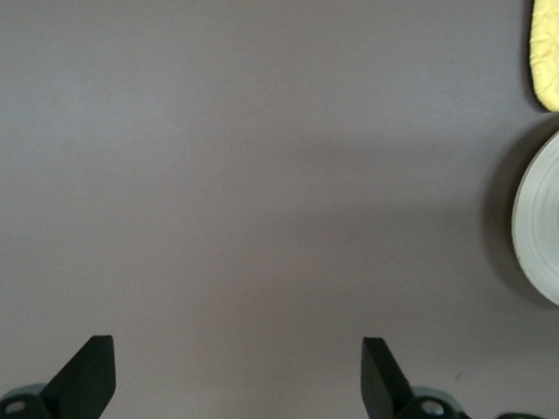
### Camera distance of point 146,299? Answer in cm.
58.8 centimetres or so.

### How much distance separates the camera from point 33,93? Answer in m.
Approximately 0.522 metres.

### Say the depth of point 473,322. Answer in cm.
About 65.1 centimetres.

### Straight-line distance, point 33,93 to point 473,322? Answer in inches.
About 27.7 inches apart.

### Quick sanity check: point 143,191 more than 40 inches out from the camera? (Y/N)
N

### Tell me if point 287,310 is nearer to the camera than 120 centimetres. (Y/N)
Y

